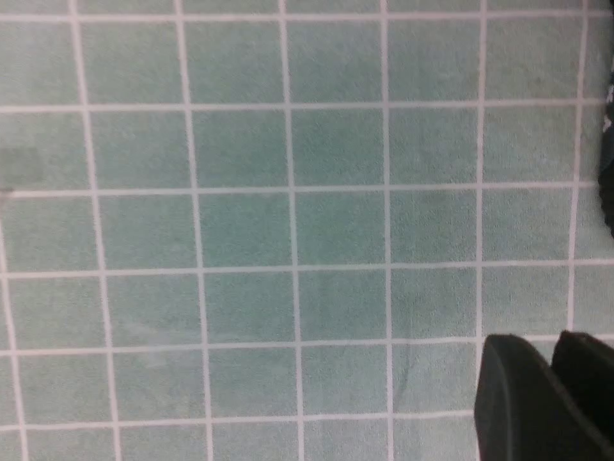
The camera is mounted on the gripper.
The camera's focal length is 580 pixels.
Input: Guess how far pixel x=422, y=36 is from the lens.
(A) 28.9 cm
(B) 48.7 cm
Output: (A)
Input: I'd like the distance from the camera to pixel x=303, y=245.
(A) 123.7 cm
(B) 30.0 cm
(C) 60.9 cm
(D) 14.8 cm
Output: (B)
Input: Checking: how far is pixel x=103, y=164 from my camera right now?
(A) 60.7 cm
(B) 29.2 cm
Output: (B)
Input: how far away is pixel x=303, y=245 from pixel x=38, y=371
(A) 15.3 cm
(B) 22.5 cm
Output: (A)
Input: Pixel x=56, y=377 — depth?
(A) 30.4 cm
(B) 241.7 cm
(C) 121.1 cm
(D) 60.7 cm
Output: (A)
